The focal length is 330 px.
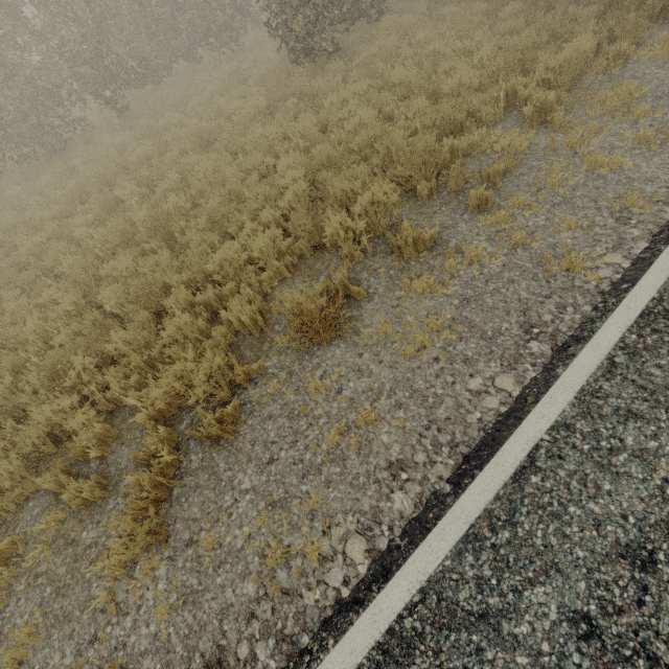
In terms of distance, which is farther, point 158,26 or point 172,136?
point 158,26

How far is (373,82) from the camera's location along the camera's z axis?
8.33m

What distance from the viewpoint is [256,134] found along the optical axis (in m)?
8.12

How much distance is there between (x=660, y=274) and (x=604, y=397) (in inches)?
61.3

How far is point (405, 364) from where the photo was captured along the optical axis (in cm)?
362

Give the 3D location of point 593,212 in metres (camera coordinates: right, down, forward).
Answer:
(3.22, -1.52, 4.17)

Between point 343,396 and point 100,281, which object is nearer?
point 343,396

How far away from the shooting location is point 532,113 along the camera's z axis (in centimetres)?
561

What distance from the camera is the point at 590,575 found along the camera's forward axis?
210 centimetres

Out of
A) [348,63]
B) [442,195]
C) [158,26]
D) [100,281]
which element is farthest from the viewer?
[158,26]

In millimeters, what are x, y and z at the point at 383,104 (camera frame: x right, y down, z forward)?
(1123, -5327, 7730)

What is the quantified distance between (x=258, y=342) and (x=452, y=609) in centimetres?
333

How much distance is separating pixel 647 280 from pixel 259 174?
7358 millimetres

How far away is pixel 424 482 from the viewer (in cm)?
284

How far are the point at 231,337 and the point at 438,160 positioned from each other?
409cm

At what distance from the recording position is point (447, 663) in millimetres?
2057

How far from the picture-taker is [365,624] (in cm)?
230

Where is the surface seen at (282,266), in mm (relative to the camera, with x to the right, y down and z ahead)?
(-818, -1082, 5285)

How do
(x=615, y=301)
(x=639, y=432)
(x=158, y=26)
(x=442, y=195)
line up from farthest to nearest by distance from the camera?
(x=158, y=26)
(x=442, y=195)
(x=615, y=301)
(x=639, y=432)

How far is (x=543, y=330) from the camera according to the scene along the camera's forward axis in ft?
11.1

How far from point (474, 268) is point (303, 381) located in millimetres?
2516

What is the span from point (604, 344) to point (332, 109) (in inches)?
318

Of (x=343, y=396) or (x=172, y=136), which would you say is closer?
(x=343, y=396)
